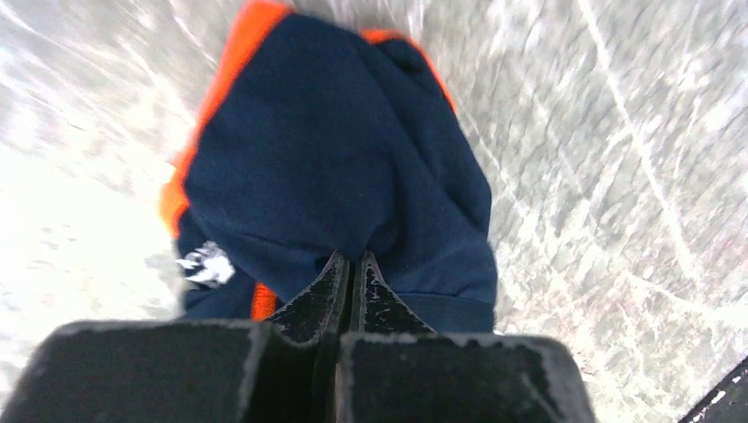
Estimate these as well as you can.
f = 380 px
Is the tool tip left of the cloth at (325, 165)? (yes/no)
No.

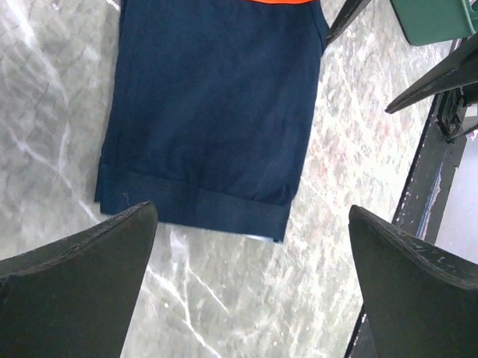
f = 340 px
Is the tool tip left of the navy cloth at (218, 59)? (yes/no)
No.

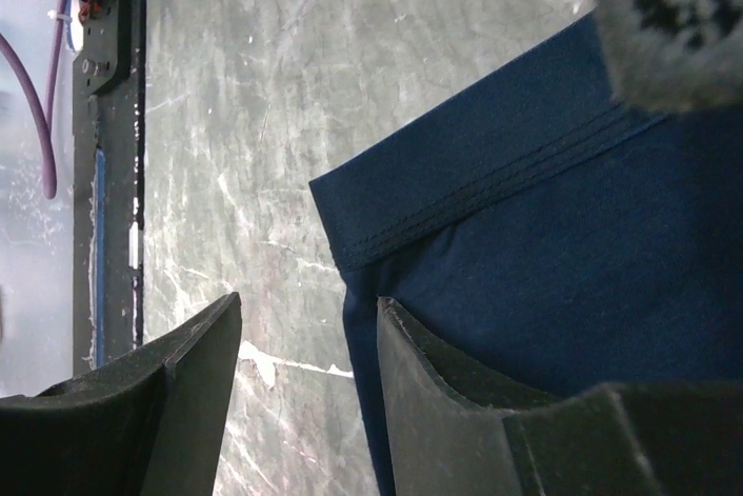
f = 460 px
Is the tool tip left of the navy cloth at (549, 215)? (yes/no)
Yes.

